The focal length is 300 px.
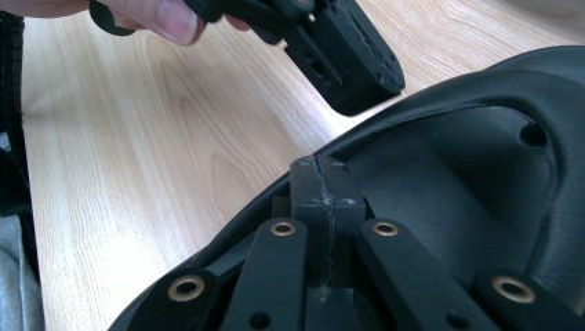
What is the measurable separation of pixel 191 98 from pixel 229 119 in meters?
0.040

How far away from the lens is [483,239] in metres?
0.115

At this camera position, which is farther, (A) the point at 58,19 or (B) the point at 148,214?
(A) the point at 58,19

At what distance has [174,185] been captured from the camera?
0.613ft

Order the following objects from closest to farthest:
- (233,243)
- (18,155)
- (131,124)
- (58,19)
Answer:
1. (233,243)
2. (131,124)
3. (18,155)
4. (58,19)

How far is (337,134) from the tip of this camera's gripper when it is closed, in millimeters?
71

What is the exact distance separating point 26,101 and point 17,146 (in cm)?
4.4

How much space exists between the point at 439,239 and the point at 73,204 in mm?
220

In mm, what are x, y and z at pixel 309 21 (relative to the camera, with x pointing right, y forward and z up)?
(6, 100, 48)

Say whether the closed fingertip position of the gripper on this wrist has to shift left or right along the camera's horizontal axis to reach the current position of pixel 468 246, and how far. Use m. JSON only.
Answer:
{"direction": "right", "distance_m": 0.060}

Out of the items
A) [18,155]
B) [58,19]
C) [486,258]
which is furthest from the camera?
[58,19]

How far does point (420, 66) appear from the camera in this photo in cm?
18.4

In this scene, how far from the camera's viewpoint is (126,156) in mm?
207

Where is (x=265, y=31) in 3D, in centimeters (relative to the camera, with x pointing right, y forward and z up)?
(-0.9, 9.8, 4.4)

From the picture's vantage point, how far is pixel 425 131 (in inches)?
5.83

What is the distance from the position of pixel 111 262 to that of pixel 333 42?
171 millimetres

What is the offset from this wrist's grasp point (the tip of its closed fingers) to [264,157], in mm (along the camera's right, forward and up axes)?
(-25, 68, 11)

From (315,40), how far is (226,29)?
164mm

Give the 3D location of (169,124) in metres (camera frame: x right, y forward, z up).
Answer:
(-0.086, 0.210, 0.028)

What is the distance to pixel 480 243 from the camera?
11.5 cm

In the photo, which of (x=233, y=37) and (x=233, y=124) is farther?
(x=233, y=37)

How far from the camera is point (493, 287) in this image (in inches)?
2.17

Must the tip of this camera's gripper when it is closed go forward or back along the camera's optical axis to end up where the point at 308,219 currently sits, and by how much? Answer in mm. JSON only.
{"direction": "back", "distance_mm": 34}

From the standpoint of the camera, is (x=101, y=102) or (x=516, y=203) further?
(x=101, y=102)

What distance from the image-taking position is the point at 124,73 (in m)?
0.246

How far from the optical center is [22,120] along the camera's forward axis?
252mm

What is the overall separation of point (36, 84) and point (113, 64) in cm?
8.0
